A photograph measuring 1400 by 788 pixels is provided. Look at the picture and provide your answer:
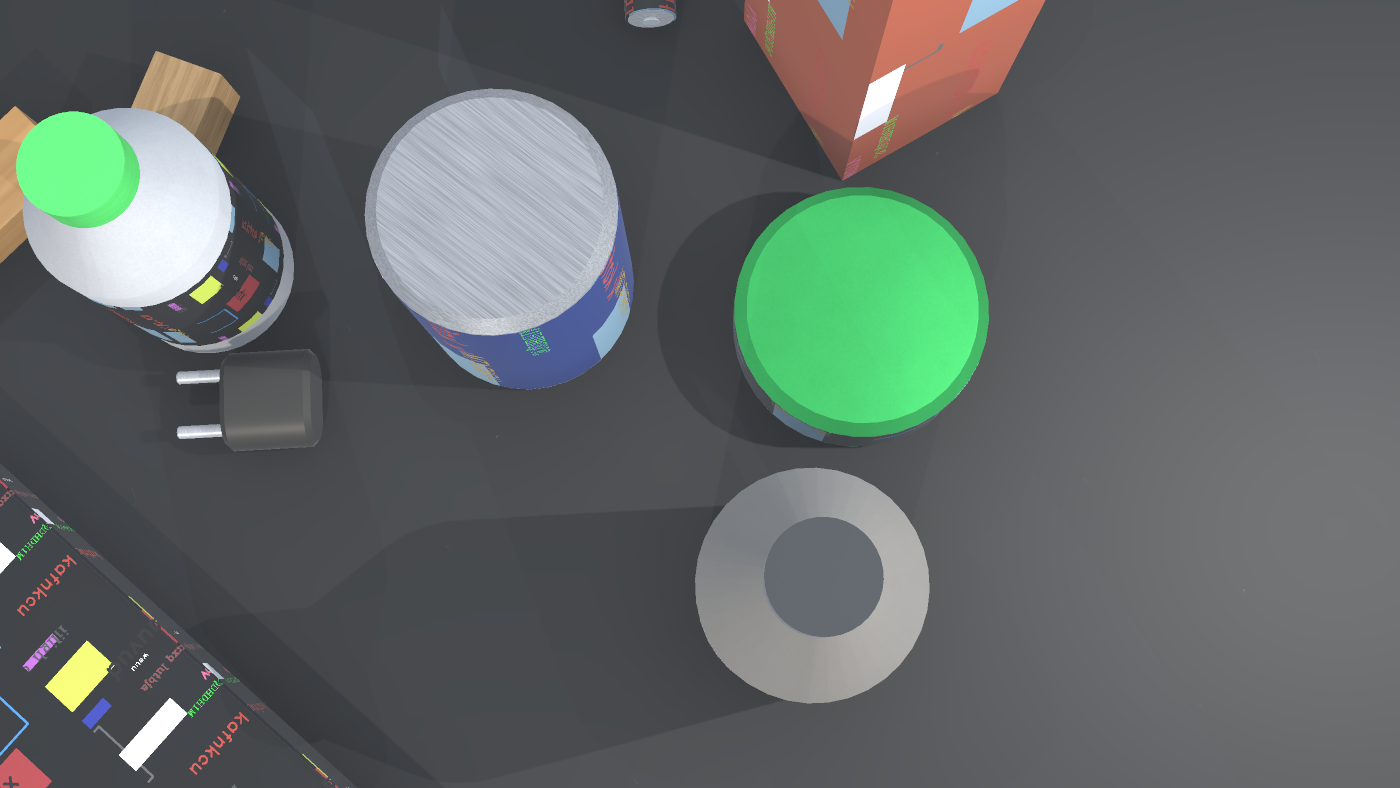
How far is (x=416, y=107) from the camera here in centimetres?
61.0

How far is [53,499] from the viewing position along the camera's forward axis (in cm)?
59.0

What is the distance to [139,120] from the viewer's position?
50.4cm

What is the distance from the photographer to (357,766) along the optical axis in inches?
22.65

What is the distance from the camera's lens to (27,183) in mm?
468

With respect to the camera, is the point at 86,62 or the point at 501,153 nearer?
the point at 501,153

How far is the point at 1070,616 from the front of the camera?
582 millimetres

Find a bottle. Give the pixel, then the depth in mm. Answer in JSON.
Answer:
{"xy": [812, 585], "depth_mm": 425}

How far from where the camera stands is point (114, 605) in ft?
1.844

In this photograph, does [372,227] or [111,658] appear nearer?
[372,227]

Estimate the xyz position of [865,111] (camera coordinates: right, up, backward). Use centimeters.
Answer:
(5.2, 8.8, -52.9)

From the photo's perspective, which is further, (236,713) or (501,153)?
(236,713)

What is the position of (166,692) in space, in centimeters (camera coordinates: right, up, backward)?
(-17.5, -9.8, -55.8)

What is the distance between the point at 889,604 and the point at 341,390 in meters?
0.234

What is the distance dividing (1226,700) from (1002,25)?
9.45 inches

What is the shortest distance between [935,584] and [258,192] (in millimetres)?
276

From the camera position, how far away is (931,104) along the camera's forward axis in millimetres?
569

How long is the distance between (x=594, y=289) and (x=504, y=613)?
140 mm
